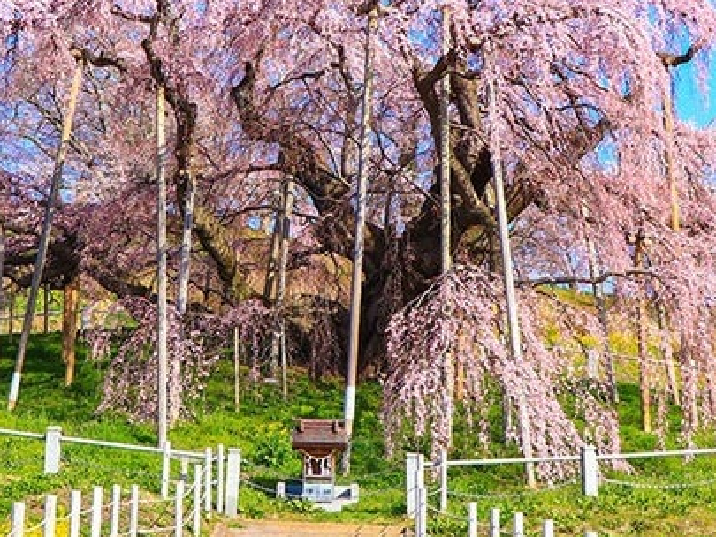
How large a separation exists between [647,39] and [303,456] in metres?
9.63

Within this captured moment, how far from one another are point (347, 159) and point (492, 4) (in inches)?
264

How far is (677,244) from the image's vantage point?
23.3 metres

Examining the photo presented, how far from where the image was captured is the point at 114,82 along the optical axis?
110 feet

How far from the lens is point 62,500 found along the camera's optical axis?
18.6m

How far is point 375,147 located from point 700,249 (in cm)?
902

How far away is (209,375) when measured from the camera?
3010cm

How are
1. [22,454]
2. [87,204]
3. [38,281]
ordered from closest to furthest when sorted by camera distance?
[22,454] → [38,281] → [87,204]

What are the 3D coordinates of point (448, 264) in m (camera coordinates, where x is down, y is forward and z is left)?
(-0.09, 22.76, -1.69)

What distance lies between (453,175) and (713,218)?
22.1 feet

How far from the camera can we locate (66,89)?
1232 inches

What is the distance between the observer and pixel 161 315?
23612 mm

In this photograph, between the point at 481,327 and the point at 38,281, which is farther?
the point at 38,281

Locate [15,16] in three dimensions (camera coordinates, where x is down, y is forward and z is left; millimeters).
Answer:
(-5301, 24830, 7228)

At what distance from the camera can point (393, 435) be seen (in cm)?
2211

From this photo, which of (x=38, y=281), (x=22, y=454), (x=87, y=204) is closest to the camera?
(x=22, y=454)

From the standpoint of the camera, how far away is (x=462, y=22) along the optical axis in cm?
2202

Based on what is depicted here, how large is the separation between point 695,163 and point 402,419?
42.5 feet

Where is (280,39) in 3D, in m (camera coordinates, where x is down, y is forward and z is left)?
(-4.80, 24.99, 1.63)

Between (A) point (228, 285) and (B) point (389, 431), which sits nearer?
(B) point (389, 431)

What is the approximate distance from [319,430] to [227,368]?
1184 centimetres

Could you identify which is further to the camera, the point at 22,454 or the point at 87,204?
the point at 87,204

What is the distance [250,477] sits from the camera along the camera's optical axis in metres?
22.2
